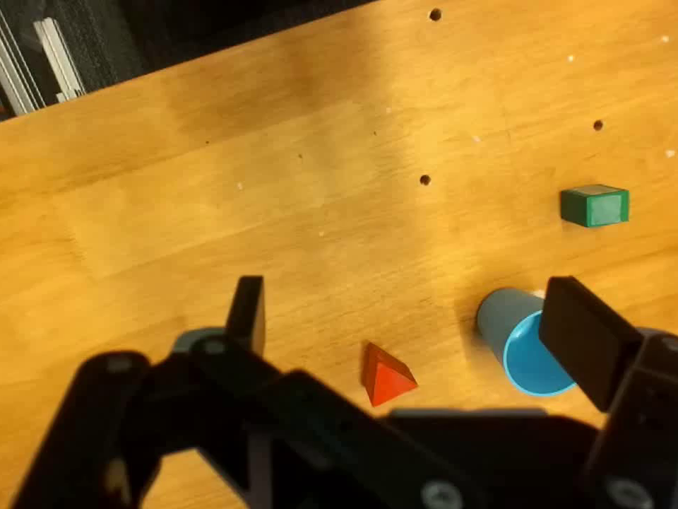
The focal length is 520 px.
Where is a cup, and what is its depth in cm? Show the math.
Position in the image: (508, 315)
Edges: (501, 289), (541, 396)
Size in pixels = sqrt((541 - 501)**2 + (396 - 289)**2) = 114 px
Actual size ~ 10.1 cm
Depth = focal length * actual size / size in pixels = 520 * 10.1 / 114 = 46.1 cm
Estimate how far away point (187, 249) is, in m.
0.465
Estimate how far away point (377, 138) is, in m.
0.455
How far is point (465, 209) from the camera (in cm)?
47.4
